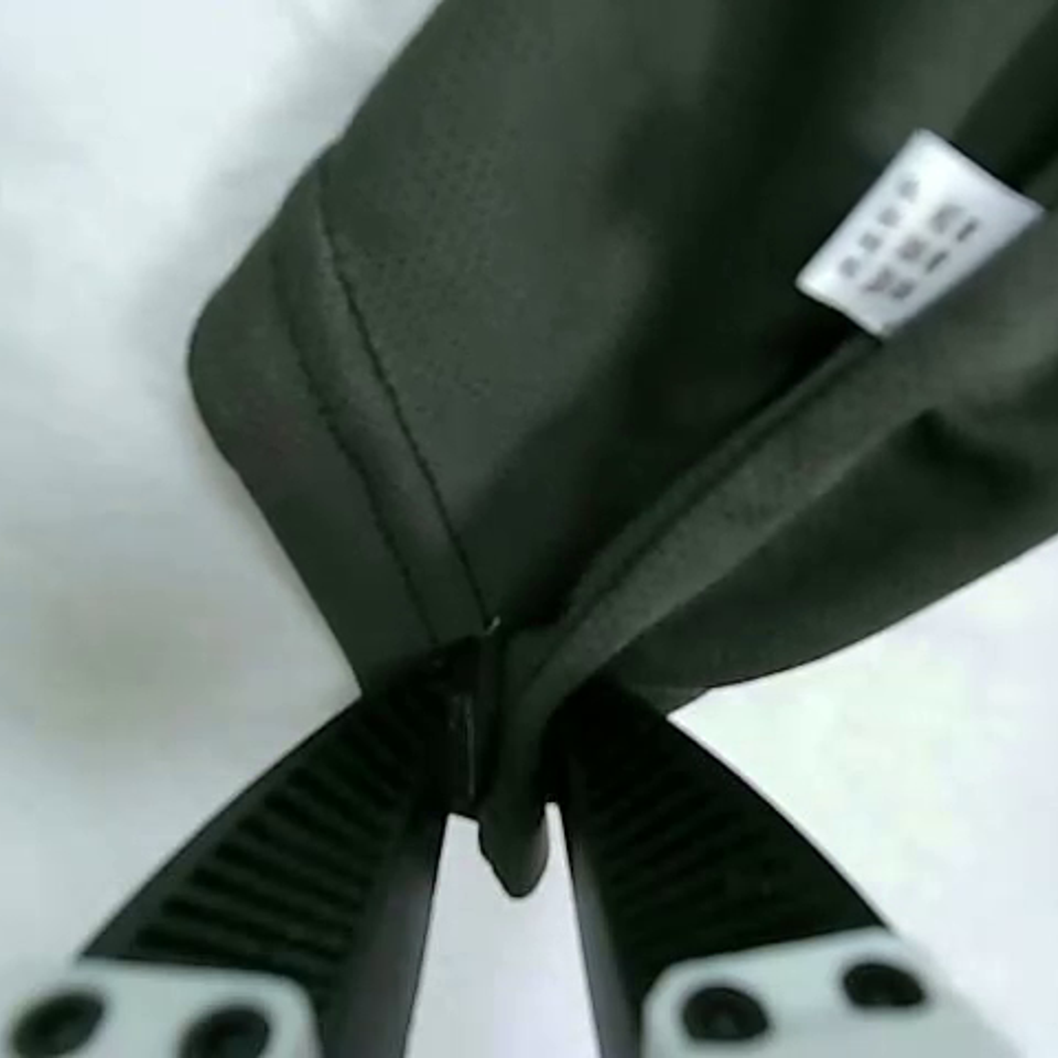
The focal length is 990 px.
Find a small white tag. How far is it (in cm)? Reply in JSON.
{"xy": [918, 219], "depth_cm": 9.8}
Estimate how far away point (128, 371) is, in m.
0.11
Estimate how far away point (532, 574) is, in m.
0.12
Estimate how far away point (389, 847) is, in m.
0.10
